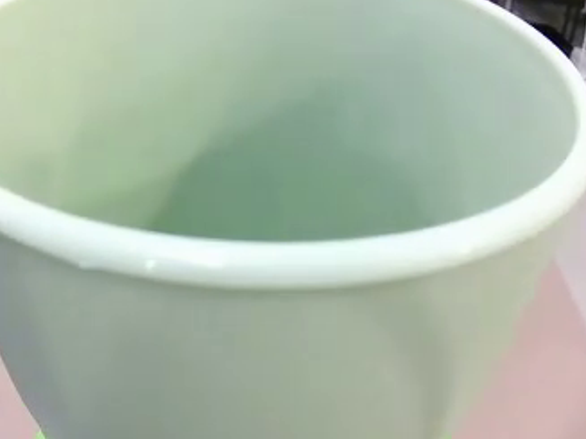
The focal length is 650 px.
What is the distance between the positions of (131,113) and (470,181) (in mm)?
58

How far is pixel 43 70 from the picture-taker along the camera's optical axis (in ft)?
0.300

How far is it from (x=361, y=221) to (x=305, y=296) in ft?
0.226

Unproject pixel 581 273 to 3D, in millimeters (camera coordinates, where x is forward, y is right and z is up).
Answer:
(1608, 770, -137)

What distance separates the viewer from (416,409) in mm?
67

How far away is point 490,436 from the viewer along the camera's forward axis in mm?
233

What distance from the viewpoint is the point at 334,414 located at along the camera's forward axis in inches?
2.44

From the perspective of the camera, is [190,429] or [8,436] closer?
[190,429]

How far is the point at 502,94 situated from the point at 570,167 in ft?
0.096

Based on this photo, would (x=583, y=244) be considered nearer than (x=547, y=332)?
No

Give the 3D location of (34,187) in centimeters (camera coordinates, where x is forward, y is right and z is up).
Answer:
(9.6, -4.0, 0.5)

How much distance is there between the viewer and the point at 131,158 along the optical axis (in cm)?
11.3

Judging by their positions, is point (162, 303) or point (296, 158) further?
point (296, 158)

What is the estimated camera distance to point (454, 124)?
10.0cm

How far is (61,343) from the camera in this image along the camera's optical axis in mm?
58

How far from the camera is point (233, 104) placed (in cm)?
11.6

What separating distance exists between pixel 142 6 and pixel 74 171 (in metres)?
0.030

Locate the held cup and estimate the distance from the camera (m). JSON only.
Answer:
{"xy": [258, 271], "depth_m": 0.052}
